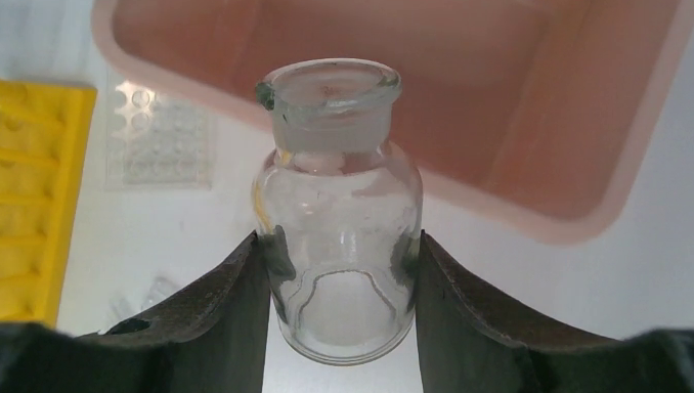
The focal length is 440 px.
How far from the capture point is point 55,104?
376 millimetres

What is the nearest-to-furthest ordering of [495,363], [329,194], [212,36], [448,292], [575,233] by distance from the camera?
[495,363] < [448,292] < [329,194] < [575,233] < [212,36]

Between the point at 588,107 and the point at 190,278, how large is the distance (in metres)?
0.327

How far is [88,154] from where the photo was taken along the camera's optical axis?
0.384m

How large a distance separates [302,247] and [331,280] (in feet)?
0.042

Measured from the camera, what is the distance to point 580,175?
0.815 ft

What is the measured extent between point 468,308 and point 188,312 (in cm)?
5.2

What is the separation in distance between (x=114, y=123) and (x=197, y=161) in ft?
0.267

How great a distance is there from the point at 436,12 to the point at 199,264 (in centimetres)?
29.6

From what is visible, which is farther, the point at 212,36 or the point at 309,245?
the point at 212,36

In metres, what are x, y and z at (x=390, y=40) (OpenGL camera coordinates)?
(0.037, 0.133, -0.373)

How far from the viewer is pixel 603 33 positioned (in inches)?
11.42

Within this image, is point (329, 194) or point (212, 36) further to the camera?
point (212, 36)

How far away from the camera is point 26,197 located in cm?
36.1

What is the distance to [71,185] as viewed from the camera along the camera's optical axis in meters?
0.374

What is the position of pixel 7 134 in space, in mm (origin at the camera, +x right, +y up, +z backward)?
(-288, 53, -371)

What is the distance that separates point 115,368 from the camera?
45 mm

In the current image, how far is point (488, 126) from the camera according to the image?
369 mm

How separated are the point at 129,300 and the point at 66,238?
76 millimetres

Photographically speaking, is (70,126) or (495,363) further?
(70,126)

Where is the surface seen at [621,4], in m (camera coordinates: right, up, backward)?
(0.178, 0.124, -0.280)

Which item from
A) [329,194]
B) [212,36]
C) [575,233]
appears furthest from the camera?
[212,36]

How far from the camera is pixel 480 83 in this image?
0.371 metres
